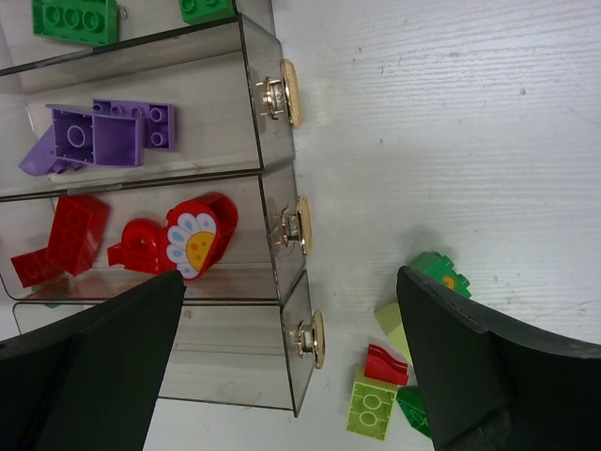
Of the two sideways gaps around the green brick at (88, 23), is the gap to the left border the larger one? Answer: no
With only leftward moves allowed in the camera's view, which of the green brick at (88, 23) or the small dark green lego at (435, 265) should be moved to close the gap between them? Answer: the small dark green lego
